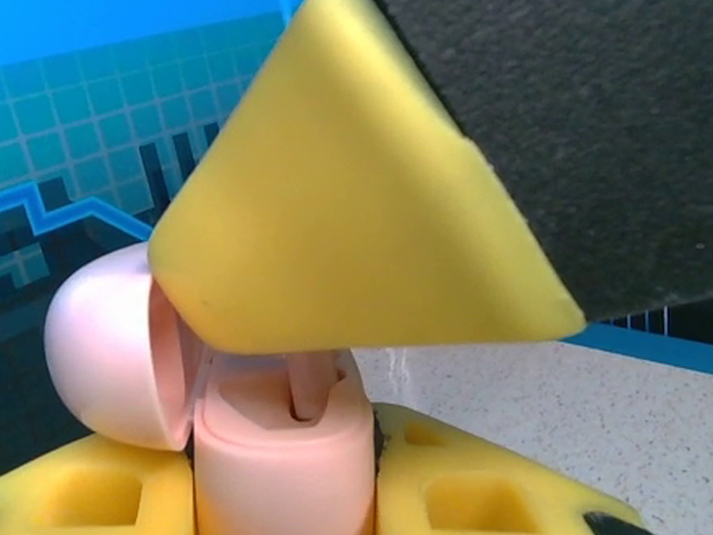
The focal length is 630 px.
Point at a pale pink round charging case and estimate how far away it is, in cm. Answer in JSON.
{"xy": [125, 360], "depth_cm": 6.5}
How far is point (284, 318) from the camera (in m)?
0.061
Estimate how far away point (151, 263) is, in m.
0.069
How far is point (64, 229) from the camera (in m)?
0.611
